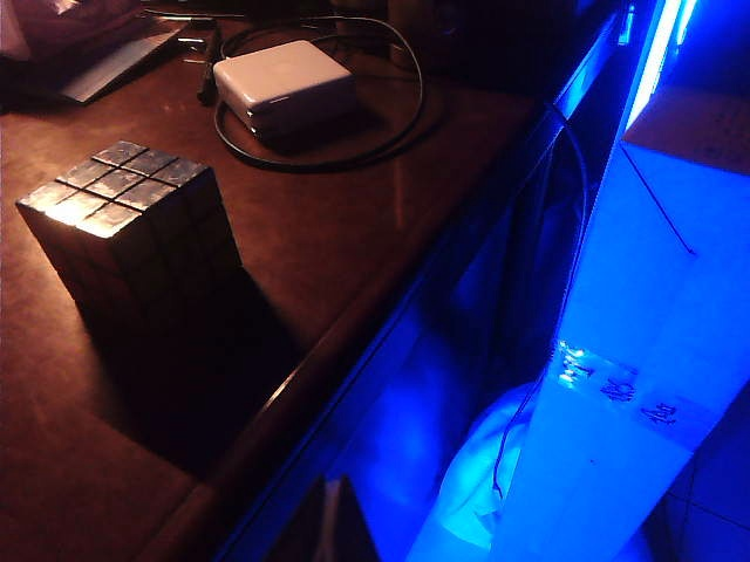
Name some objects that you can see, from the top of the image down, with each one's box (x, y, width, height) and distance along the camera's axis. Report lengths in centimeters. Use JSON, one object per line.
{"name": "black cable", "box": [220, 19, 109, 40], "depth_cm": 49.0}
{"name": "black pen", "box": [197, 23, 24, 82], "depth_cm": 41.3}
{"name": "white power adapter", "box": [213, 40, 143, 98], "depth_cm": 35.6}
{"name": "rubik's cube", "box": [16, 140, 225, 188], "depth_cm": 20.9}

